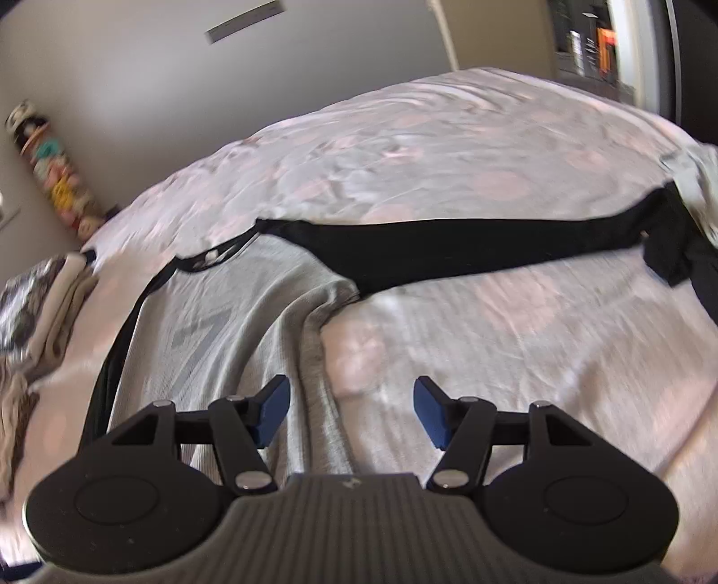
In the comparison between the surface at x=635, y=379 and the shirt at pixel x=251, y=324, the closer to the camera is the surface at x=635, y=379.
In the comparison between the bedspread at pixel x=493, y=157 and the surface at x=546, y=254, the closer to the camera is the surface at x=546, y=254.
In the comparison between the surface at x=180, y=234 and the surface at x=601, y=255, the closer to the camera is the surface at x=601, y=255.
In the comparison between the surface at x=628, y=338 and the surface at x=463, y=216, the closer to the camera is the surface at x=628, y=338.
Measured from the camera, the surface at x=457, y=246 is 30.7 cm away.
